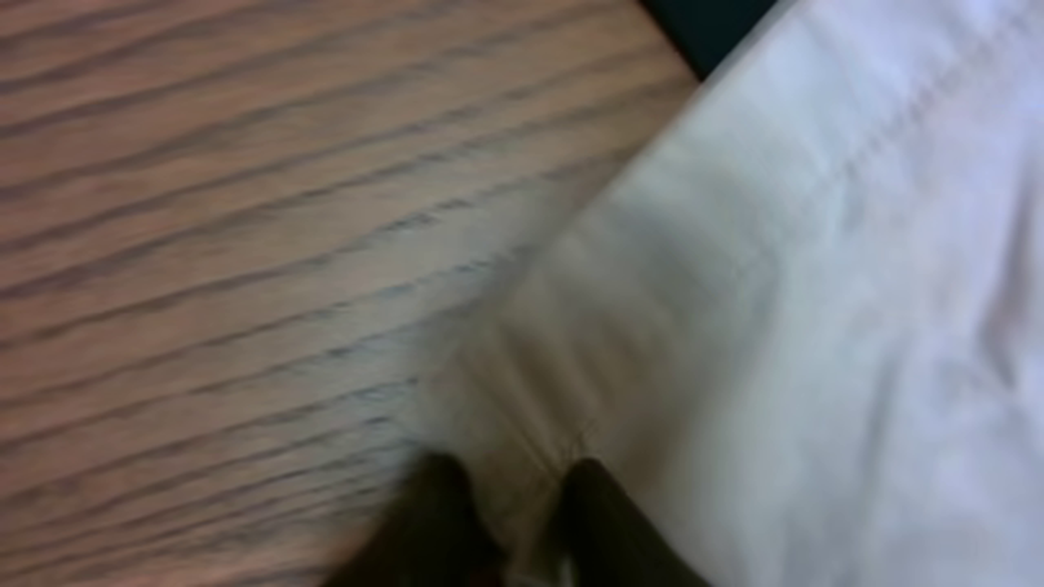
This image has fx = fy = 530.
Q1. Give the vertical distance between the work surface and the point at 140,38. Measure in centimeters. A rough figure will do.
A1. 0 cm

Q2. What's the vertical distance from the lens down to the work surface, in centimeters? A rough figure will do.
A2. 10 cm

